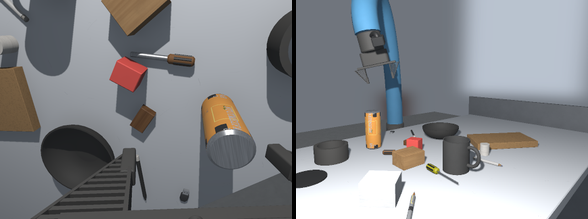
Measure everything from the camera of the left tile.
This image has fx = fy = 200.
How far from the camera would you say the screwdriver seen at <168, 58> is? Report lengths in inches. 13
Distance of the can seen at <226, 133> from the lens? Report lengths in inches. 9
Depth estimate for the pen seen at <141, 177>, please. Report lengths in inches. 17
